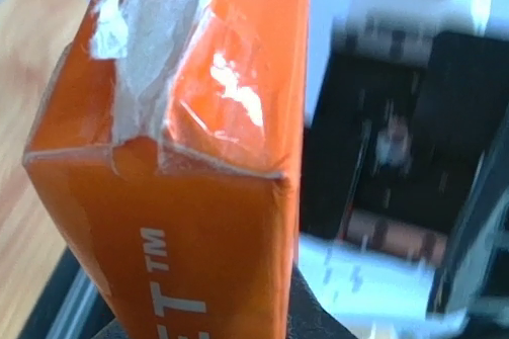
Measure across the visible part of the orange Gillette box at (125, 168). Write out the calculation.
True size ≈ 2.4 cm
Edge pixels: (24, 163), (298, 177)
Size in the image = √((298 - 24)² + (177 - 163)²) = 274 px
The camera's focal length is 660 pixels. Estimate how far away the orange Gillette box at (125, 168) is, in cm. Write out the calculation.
Distance = focal length · true size / size in the image = 660 · 2.4 / 274 = 5.8 cm
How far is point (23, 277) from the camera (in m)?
0.464
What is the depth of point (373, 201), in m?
0.278
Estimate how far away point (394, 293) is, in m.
0.263
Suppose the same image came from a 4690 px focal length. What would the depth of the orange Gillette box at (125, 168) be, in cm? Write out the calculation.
Distance = focal length · true size / size in the image = 4690 · 2.4 / 274 = 41.1 cm
